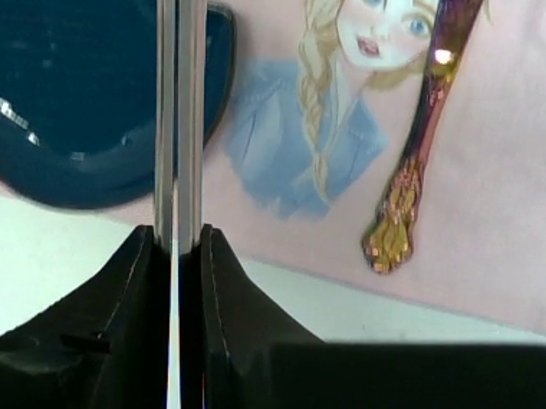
### depth from camera for the iridescent spoon @ column 456, row 10
Roughly is fine.
~26 cm

### how far away is the blue dish @ column 17, row 27 from the camera in this shot
Roughly is fine.
~27 cm

### Given the spot at pixel column 234, row 250 and the spot at pixel column 107, row 35, return the one closer to the camera.
the spot at pixel column 107, row 35

### I want to know how far the spot at pixel column 321, row 98 is from the camera. Roughly is fine.
~28 cm

### Compare the spot at pixel column 424, row 243 with the spot at pixel column 223, row 292: which one is closer to the camera?
the spot at pixel column 223, row 292

### What's the camera's distance to the spot at pixel column 377, row 40? Roughly is fine.
~27 cm

### Is the spot at pixel column 500, row 129 out past 60 cm from the camera?
no

